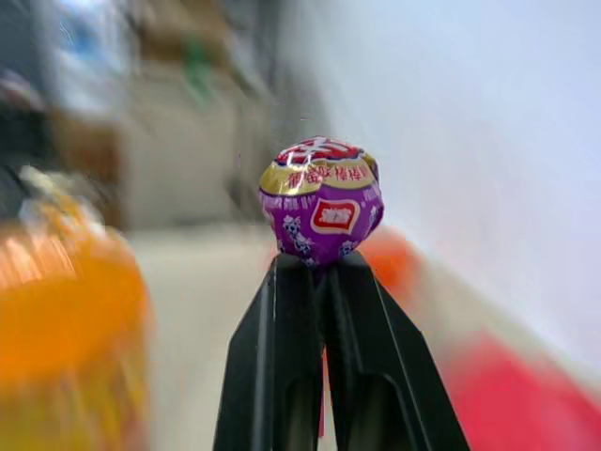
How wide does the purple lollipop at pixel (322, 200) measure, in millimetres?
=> 26 millimetres
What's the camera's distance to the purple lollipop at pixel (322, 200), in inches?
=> 3.0 inches
